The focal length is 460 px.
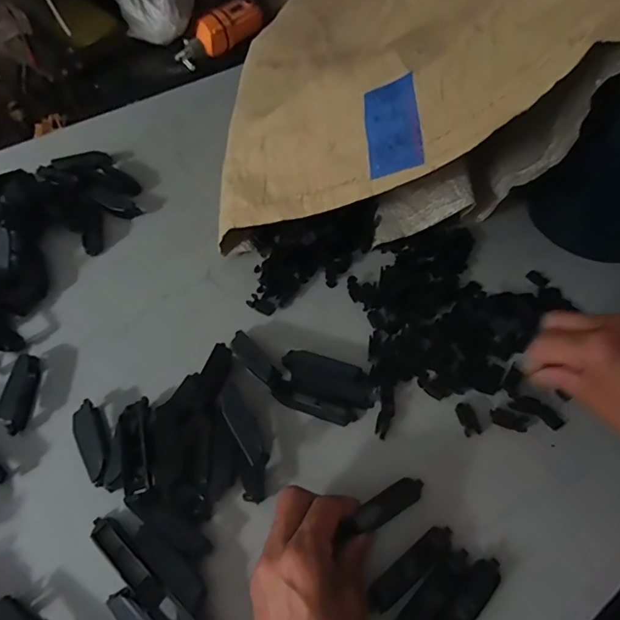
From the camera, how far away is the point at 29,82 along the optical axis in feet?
5.256

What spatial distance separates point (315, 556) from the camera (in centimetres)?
26.7

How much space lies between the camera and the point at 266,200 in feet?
1.544

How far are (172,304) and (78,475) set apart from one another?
17.3 centimetres

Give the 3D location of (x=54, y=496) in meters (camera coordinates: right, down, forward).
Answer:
(-0.201, 0.147, 0.367)

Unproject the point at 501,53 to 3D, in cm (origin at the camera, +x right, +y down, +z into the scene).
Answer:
(15.8, -21.1, 37.3)

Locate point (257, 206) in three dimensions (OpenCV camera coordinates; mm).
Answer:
(-52, -104, 461)

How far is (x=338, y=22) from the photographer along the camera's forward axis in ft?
2.097

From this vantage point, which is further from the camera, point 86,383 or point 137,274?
point 137,274

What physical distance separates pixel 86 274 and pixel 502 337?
43.1 centimetres

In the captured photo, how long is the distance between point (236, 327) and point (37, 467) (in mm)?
199

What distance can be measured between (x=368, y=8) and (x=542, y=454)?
555mm

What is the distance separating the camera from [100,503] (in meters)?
0.359

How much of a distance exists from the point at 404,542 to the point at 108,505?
226 mm

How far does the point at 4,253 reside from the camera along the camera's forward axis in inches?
19.16

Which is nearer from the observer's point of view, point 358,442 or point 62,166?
point 358,442

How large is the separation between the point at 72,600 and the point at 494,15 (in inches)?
22.09

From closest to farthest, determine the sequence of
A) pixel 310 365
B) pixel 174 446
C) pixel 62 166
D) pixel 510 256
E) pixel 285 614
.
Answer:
1. pixel 285 614
2. pixel 174 446
3. pixel 310 365
4. pixel 510 256
5. pixel 62 166

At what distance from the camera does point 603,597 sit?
0.306 meters

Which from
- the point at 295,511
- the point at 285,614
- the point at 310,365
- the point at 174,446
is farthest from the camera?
the point at 310,365

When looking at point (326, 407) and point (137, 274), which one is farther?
point (137, 274)

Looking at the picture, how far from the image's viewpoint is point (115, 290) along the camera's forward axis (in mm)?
482

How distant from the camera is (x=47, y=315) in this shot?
470 mm
